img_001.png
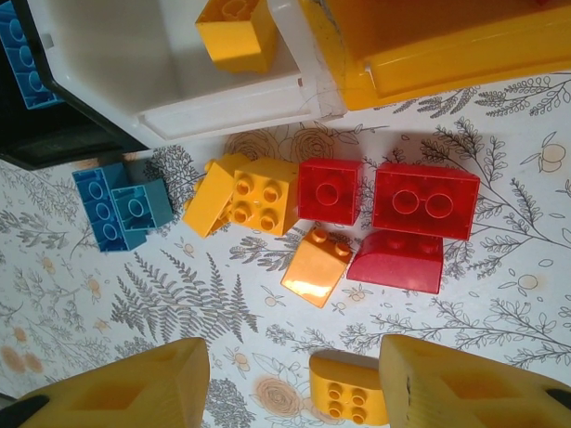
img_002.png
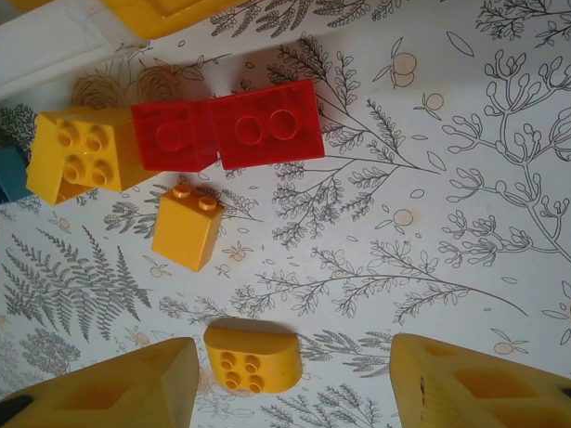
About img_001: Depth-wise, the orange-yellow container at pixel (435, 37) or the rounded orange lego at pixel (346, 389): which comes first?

The orange-yellow container.

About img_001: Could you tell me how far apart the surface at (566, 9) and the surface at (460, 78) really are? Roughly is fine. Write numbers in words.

Four centimetres.

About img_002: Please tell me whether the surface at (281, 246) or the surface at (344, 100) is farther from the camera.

The surface at (281, 246).

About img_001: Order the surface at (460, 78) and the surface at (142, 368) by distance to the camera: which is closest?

The surface at (142, 368).

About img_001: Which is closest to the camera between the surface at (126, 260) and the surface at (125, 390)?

The surface at (125, 390).

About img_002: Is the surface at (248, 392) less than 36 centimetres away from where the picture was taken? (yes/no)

Yes.

